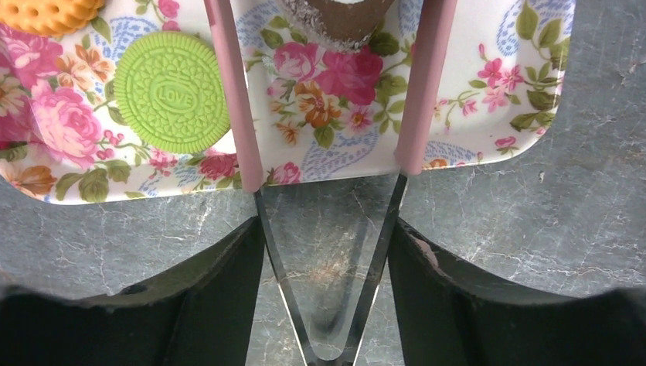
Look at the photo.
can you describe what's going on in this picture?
a gripper with two pink-tipped fingers is reaching over a white tray covered in pink roses and other flowers, which sits on a mottled grey surface. on the tray there's a round green biscuit-like thing, part of an orange one with a scalloped edge, and something brown with a dark rim that's partly cut off at the top.
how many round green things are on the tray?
there's one round green thing on the tray.
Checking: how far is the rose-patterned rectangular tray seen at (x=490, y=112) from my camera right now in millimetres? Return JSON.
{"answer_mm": 137}
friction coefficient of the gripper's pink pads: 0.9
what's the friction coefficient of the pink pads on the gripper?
the pink pads have a friction coefficient of 0.9.
